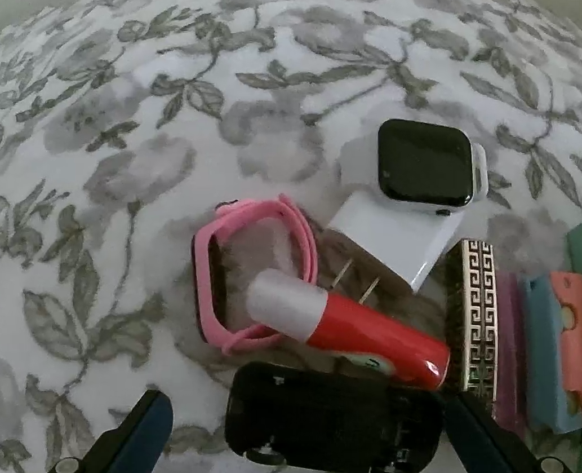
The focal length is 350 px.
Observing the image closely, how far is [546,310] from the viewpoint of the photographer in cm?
11.0

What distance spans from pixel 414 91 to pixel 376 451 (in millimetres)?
182

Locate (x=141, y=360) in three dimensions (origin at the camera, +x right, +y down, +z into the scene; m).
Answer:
(-0.065, 0.050, 0.131)

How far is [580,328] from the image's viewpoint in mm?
105

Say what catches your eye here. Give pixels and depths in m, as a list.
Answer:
- red tube (365,331): 0.104 m
- black toy car (331,427): 0.096 m

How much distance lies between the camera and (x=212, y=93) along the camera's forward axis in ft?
0.618

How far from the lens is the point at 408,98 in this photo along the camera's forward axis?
0.584 feet

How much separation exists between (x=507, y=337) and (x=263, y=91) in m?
0.174

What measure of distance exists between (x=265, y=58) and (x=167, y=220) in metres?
0.119

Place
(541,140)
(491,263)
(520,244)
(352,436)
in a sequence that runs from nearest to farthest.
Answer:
(352,436) < (491,263) < (520,244) < (541,140)

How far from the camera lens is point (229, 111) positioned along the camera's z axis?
181 mm

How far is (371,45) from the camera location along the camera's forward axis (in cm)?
19.8

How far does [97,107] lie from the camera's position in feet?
0.620

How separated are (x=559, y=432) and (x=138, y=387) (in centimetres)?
17.8

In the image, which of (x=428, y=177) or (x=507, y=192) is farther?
(x=507, y=192)

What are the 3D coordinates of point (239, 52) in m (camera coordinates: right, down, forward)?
(-0.034, -0.121, 0.202)

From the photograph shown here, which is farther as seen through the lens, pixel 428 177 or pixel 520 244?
pixel 520 244

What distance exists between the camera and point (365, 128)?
6.72 inches
